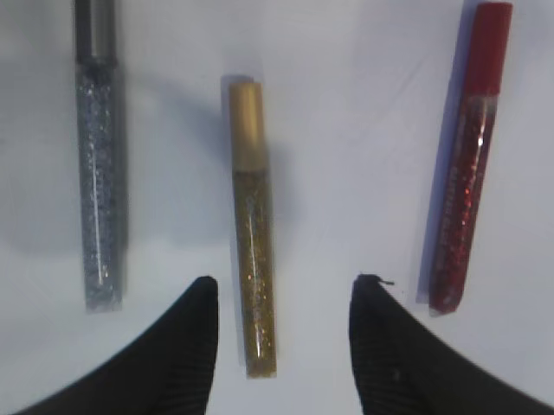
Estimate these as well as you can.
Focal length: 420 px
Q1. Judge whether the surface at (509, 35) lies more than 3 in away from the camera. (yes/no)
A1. Yes.

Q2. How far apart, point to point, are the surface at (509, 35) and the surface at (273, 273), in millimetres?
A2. 137 mm.

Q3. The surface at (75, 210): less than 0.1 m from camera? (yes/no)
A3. No.

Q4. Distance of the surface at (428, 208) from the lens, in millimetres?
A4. 188 mm.

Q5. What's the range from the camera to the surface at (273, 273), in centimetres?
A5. 18.9 cm.

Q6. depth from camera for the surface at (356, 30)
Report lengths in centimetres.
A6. 16.3 cm.

